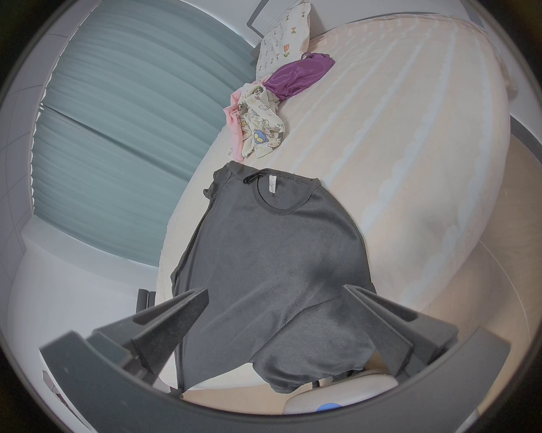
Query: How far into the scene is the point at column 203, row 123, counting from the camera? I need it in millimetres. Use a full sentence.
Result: Seen from the camera, the point at column 203, row 123 lies at a depth of 1292 mm.
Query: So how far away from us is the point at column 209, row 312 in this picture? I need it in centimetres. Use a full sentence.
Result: In camera coordinates, the point at column 209, row 312 has a depth of 26.2 cm.
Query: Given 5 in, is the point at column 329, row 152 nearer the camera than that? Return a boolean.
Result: false
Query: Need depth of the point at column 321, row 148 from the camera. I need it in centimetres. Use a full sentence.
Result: The point at column 321, row 148 lies at roughly 21.3 cm from the camera.
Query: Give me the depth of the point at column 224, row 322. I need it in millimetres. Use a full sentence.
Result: In this image, the depth of the point at column 224, row 322 is roughly 217 mm.
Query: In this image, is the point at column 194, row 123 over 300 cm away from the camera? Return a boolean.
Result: false
